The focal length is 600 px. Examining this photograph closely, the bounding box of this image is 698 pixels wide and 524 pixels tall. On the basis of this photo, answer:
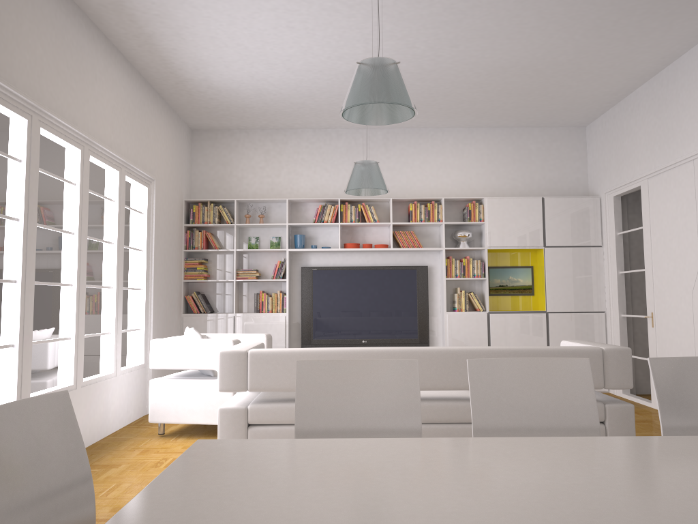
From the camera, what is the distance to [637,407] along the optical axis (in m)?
6.48

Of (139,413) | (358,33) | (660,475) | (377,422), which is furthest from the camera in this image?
(139,413)

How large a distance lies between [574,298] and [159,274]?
16.6ft

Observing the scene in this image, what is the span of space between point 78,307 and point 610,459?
4224mm

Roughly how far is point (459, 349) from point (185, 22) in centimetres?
352

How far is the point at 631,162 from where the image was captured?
6.91 metres

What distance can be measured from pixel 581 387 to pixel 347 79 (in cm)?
480

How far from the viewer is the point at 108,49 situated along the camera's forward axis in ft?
17.7

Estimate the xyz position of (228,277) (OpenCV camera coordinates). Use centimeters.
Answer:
(-160, 37, 797)

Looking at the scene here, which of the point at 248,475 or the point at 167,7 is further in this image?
the point at 167,7

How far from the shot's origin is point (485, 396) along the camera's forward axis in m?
2.29

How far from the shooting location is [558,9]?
16.1 ft

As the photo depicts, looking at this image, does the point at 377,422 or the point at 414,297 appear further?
the point at 414,297

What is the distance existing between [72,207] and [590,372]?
4.04m

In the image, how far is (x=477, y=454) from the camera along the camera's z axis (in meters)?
1.70

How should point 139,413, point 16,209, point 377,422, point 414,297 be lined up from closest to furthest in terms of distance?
point 377,422, point 16,209, point 139,413, point 414,297

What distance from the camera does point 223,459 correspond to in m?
1.66

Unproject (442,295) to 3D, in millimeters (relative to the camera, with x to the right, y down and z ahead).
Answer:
(1205, 588, 7772)

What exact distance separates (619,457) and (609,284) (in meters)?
6.32

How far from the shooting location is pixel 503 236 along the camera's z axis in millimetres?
7712

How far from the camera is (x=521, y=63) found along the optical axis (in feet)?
19.7

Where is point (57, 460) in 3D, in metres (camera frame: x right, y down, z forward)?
(-0.70, 0.51, 1.46)

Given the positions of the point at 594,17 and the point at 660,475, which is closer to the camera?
the point at 660,475
